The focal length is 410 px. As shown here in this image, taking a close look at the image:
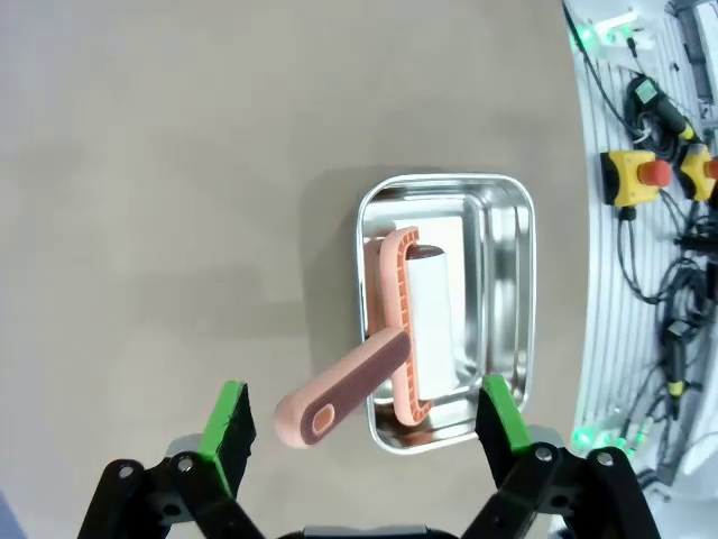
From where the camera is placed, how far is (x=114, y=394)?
0.854 ft

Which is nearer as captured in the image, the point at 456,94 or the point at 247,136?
the point at 247,136

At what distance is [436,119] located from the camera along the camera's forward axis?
0.965 feet

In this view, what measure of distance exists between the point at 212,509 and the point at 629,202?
1.955 ft

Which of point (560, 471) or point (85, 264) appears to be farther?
point (85, 264)

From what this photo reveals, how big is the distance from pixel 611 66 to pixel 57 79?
722mm

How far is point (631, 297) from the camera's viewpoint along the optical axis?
0.568m

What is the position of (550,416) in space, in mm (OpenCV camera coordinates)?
(197, 144, 370)

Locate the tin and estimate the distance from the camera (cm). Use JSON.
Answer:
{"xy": [495, 224], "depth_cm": 30.0}

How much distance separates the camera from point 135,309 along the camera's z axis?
0.258m

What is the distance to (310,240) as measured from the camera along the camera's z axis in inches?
11.17

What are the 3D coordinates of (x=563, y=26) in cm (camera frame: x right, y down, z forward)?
(20.2, -24.5, 31.1)

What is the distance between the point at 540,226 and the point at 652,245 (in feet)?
1.367

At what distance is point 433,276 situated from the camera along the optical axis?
0.261 meters

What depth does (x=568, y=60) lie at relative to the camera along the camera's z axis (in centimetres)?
31.7

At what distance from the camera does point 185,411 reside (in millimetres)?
277

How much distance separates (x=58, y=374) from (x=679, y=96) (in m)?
1.001

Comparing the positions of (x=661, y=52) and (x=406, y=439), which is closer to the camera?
(x=406, y=439)
